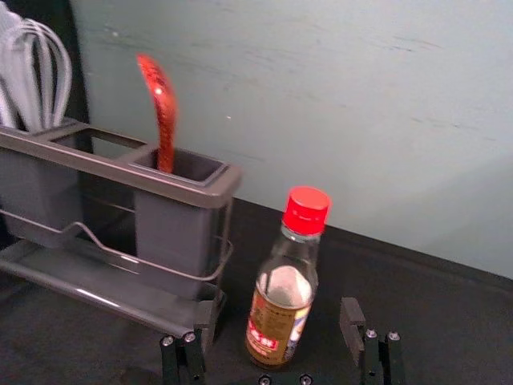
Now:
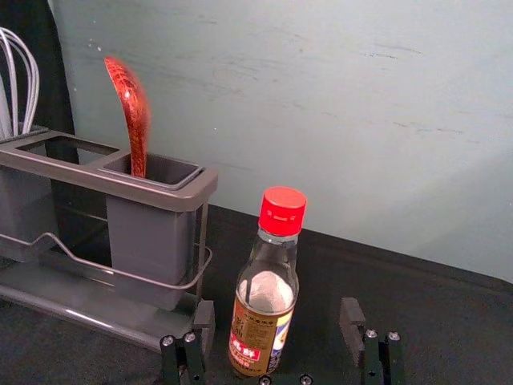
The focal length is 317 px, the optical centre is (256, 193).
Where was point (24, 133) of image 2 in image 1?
[55, 125]
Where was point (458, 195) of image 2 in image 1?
[470, 192]
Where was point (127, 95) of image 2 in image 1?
[158, 92]
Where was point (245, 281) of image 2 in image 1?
[265, 274]
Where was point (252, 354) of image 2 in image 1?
[269, 343]
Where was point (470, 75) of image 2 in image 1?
[490, 72]
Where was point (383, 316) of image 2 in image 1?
[392, 310]
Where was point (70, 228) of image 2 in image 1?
[91, 215]
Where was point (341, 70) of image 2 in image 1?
[358, 63]
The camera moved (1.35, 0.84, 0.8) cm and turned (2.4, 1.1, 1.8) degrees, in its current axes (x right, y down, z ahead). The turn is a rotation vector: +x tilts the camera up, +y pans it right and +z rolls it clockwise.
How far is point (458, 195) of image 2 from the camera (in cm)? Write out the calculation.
In image 1: (470, 192)
Lens distortion: small
Corrected for the turn = (470, 192) rotated by (-2.4, -1.1, -1.8) degrees = (461, 199)
Disparity in y = 199 − 195 = 4 px, too small to triangulate
Depth ≈ 71.3 cm
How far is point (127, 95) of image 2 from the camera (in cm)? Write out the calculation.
In image 1: (158, 92)
Lens distortion: small
Corrected for the turn = (158, 92) rotated by (-2.4, -1.1, -1.8) degrees = (150, 109)
Disparity in x = 150 − 127 = 23 px
Pixels from centre = 150 − 256 = -106 px
Depth = (focal length × move right − pixels from centre × move ahead) / disparity = (317 × 1.35 − (-106) × 0.8) / 23 = (427.95 − (-84.8)) / 23 = 512.75 / 23 = 22.3 cm
